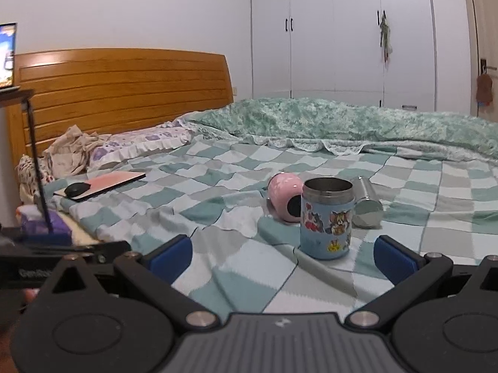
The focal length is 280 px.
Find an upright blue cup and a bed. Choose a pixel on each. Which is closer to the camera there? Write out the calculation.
Upright blue cup: at (327, 219), depth ≈ 38.8 cm
Bed: at (470, 201), depth ≈ 57.3 cm
Comparison: 38.8 < 57.3
Answer: upright blue cup
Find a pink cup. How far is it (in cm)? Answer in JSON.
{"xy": [285, 197], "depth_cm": 52.3}
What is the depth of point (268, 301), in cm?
31.5
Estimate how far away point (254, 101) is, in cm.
152.9
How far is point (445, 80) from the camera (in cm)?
181.9
